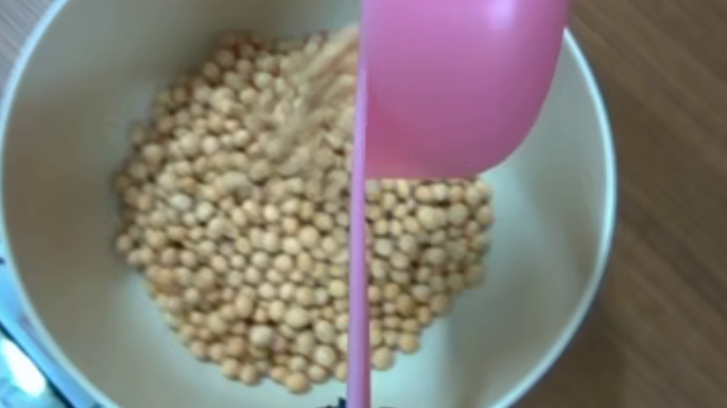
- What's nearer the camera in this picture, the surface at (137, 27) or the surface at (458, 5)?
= surface at (458, 5)
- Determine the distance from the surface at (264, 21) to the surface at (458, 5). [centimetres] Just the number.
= 15.0
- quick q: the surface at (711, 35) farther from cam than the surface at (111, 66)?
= Yes
